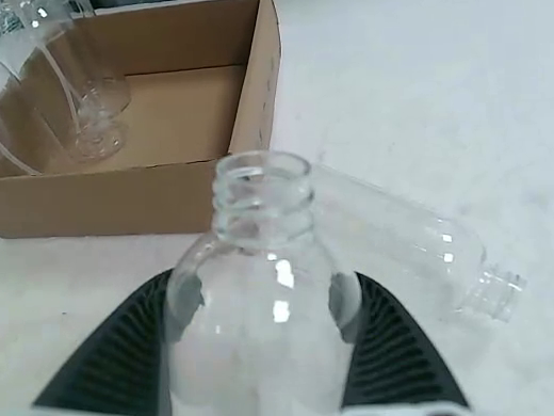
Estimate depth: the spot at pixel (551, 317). 19.6 cm from the camera.
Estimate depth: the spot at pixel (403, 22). 35.1 cm from the camera.
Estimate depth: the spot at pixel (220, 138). 29.7 cm from the camera.
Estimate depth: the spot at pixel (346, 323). 11.0 cm from the camera.
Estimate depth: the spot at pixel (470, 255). 21.8 cm from the camera.
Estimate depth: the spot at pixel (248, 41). 32.5 cm from the camera.
